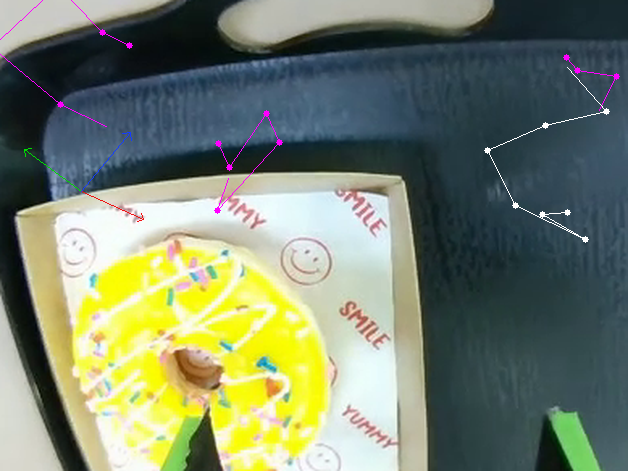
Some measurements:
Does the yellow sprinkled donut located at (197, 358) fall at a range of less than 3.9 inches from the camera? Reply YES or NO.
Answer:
NO
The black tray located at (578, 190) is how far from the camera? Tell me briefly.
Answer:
Roughly 7.4 inches.
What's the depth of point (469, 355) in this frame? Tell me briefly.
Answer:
8.3 inches, roughly.
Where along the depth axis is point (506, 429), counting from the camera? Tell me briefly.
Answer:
It's 8.6 inches away.
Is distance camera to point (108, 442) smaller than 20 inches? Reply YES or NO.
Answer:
YES
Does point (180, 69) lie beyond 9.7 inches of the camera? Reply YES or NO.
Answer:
NO
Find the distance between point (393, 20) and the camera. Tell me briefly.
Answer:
I'd say 7.1 inches.
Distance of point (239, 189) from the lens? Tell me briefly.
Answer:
Approximately 7.3 inches.
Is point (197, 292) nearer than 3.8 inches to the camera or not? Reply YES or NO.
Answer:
NO
